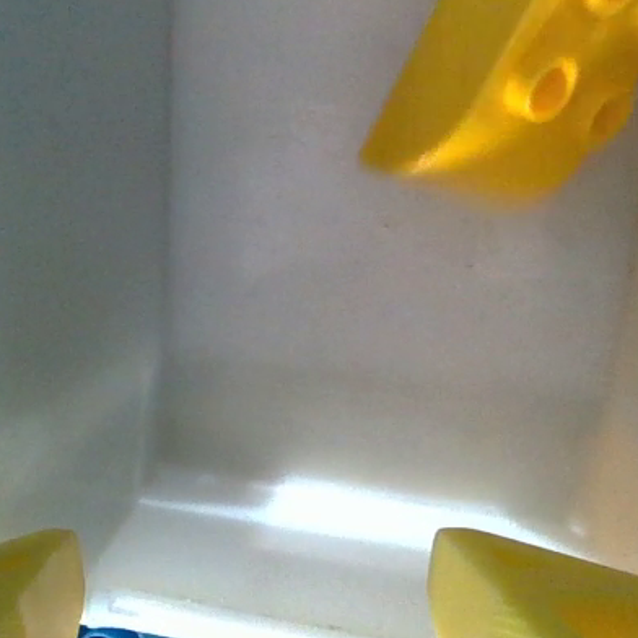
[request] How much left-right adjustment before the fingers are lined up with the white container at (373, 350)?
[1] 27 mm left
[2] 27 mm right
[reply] 2
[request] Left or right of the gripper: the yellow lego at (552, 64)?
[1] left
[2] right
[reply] 2
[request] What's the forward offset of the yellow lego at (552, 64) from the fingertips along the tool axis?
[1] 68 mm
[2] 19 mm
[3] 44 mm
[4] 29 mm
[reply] 3
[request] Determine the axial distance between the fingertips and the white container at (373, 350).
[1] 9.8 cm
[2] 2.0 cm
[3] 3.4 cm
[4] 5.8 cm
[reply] 4
